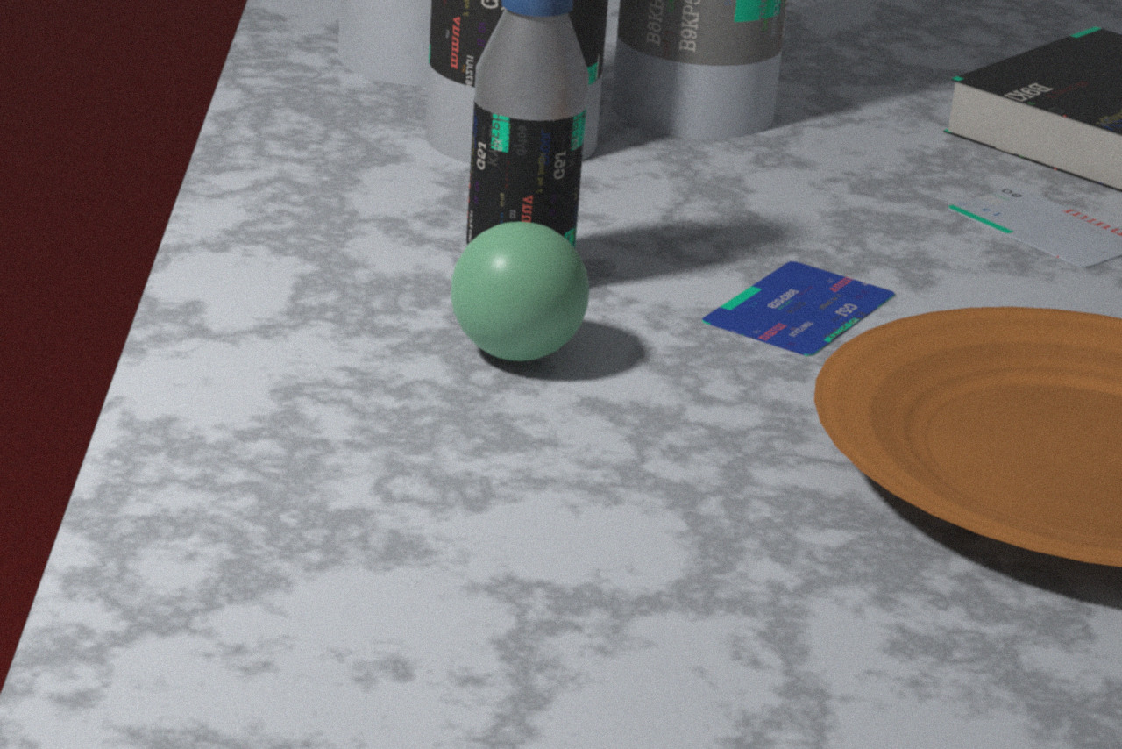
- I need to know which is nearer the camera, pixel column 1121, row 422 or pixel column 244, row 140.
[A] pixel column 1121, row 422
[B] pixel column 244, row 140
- A
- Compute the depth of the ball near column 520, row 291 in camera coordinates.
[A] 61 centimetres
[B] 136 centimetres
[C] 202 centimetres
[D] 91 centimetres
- D
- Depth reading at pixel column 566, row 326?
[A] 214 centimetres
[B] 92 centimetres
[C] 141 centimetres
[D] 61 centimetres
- B
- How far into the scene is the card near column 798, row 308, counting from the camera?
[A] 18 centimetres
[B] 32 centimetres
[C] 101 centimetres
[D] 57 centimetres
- C
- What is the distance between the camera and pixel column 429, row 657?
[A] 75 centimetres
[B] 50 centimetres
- A
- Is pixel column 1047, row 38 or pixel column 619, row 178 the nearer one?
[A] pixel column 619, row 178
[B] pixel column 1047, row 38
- A
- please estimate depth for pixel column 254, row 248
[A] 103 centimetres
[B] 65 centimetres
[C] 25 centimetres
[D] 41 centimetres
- A
